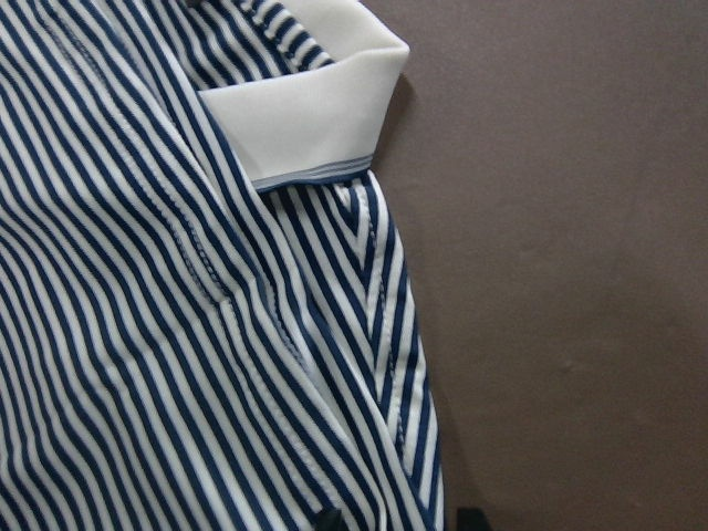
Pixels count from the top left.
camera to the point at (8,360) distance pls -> roughly 0.179 metres
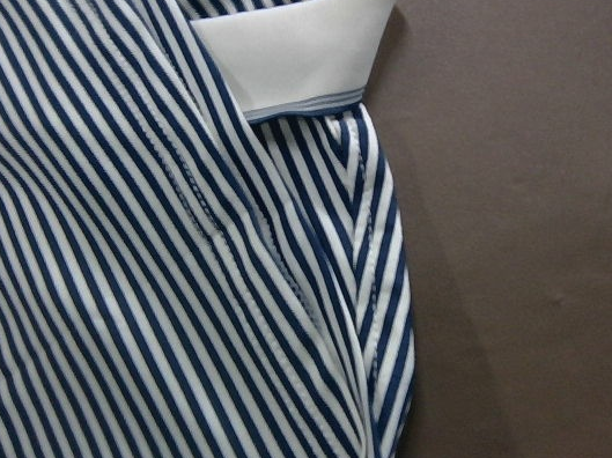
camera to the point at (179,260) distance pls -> roughly 0.178 metres
